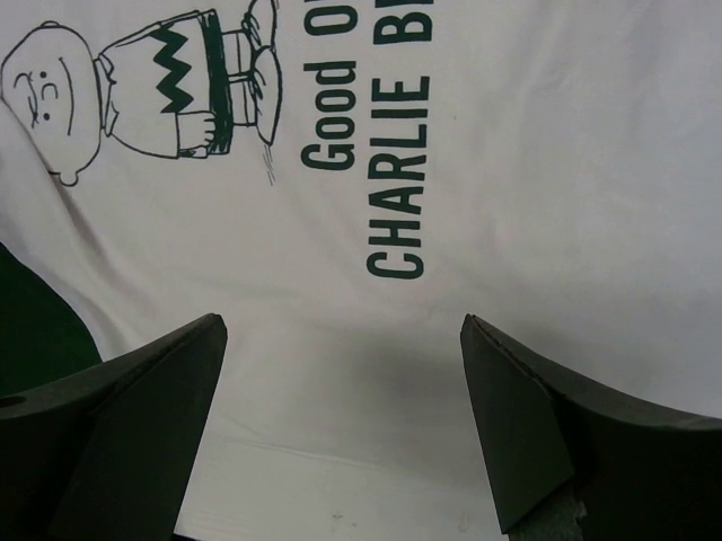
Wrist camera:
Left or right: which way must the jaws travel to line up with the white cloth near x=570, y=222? right
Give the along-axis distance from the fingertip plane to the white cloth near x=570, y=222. 7.1 centimeters
